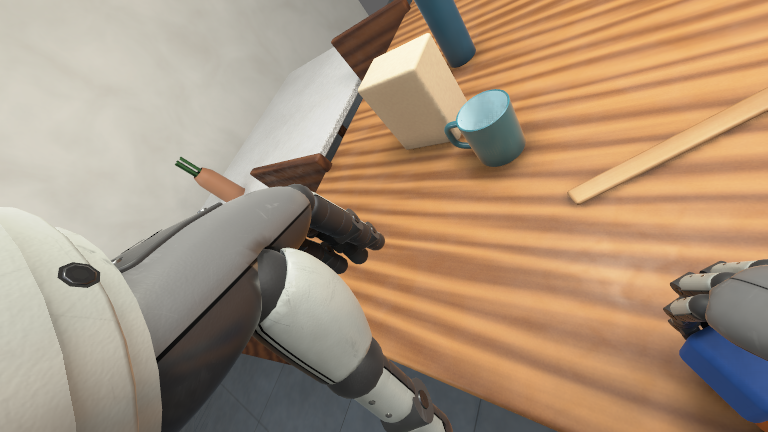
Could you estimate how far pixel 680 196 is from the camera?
1.054 ft

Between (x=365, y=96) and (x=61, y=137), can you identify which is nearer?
(x=365, y=96)

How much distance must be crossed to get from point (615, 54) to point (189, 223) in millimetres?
611

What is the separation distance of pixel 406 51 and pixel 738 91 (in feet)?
1.373

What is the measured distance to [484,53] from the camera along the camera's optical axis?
67.0cm

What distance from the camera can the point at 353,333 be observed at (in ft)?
0.268

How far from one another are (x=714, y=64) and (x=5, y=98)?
105.12 inches

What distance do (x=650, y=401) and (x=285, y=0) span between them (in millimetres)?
3417

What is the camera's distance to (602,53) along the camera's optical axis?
1.568 feet

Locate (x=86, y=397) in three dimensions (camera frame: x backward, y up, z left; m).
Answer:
(-0.033, -0.019, 0.032)

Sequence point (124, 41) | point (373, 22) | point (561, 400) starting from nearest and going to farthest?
1. point (561, 400)
2. point (373, 22)
3. point (124, 41)

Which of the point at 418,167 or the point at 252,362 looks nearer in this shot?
the point at 418,167

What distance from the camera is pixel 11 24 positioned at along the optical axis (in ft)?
5.169

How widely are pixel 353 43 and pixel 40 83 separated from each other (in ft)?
5.839

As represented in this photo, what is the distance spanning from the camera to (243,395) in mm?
1920

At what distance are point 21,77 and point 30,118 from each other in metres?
0.211

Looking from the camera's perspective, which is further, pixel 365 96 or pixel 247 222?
pixel 365 96

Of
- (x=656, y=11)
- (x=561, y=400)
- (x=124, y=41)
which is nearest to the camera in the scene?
(x=561, y=400)

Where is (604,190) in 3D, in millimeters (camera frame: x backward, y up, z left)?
(-364, 31, -265)

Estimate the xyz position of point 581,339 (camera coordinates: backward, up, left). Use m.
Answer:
(-0.309, -0.126, -0.201)

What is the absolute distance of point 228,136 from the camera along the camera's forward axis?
2.367 metres

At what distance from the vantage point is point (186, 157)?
2158mm

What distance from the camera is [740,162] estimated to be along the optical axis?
0.306 metres
